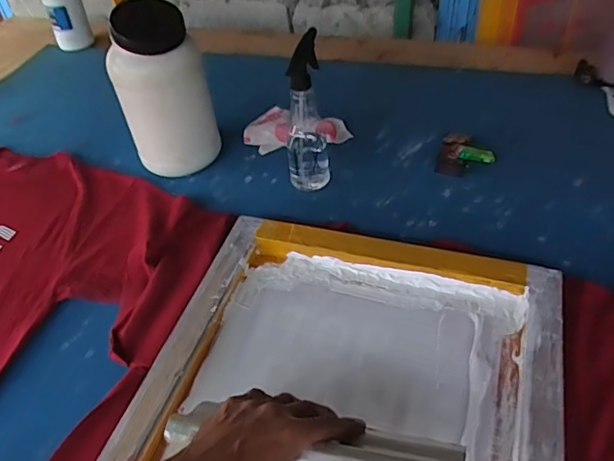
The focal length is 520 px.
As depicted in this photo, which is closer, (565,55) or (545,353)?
(545,353)

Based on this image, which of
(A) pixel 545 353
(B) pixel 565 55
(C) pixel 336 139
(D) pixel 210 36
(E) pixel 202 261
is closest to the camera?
(A) pixel 545 353

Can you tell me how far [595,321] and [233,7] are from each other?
4.250ft

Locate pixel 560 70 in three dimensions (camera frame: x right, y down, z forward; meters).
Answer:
(0.538, -0.341, 1.114)

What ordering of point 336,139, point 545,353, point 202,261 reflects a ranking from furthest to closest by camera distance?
point 336,139, point 202,261, point 545,353

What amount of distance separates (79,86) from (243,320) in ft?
3.112

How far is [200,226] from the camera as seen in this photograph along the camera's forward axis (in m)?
0.809

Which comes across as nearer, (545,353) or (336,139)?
(545,353)

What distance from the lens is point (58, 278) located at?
791 mm

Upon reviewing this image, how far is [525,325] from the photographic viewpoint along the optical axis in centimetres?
65.2

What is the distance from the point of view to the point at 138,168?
101.7cm

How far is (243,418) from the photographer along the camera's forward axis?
424 mm

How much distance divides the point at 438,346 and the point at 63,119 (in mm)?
1032

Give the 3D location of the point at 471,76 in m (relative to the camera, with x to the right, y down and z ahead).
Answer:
(0.361, -0.336, 1.145)

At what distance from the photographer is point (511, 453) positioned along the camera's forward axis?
21.79 inches

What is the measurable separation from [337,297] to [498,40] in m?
0.889

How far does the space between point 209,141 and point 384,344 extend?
50.6cm

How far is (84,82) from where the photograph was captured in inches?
53.60

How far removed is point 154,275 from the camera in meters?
0.755

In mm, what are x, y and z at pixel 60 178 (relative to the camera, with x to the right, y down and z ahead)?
(-460, -97, 969)

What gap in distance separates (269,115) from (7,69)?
0.838 metres

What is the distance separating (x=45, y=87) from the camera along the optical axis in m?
1.312

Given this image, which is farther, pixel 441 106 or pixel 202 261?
pixel 441 106
